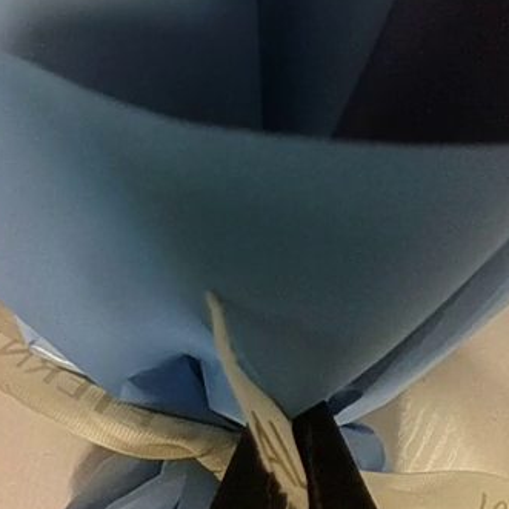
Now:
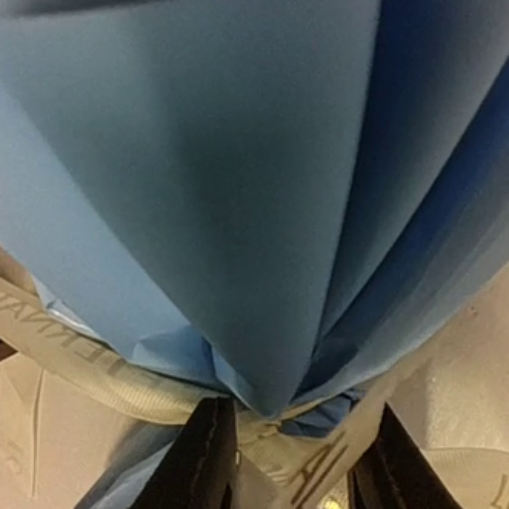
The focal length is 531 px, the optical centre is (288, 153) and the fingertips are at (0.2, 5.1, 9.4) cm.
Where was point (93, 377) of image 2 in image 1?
[77, 413]
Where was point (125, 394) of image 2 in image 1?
[114, 431]
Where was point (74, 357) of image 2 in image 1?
[58, 393]
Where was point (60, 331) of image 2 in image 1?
[39, 364]
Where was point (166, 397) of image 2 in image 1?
[159, 434]
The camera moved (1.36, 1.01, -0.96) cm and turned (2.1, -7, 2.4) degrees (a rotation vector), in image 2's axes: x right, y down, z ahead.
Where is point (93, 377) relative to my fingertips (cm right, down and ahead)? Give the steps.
Match in image 1: (77, 413)
Lens distortion: too large to triangulate
Estimated depth ≈ 11.5 cm
Right of the camera ≈ -4.7 cm
Down from the camera ≈ 5.4 cm
From the fingertips = (right, down, depth) - fingertips = (-4.7, 5.4, 11.5) - (0.2, 5.1, 9.4) = (-4.9, 0.3, 2.1) cm
Between the fingers? no
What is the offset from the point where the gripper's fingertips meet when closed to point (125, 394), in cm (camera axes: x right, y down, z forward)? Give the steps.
Match in image 1: (114, 431)
Lens distortion: too large to triangulate
Estimated depth ≈ 11.2 cm
Right of the camera ≈ -3.8 cm
Down from the camera ≈ 5.7 cm
From the fingertips = (right, down, depth) - fingertips = (-3.8, 5.7, 11.2) - (0.2, 5.1, 9.4) = (-4.0, 0.6, 1.8) cm
Between the fingers? maybe
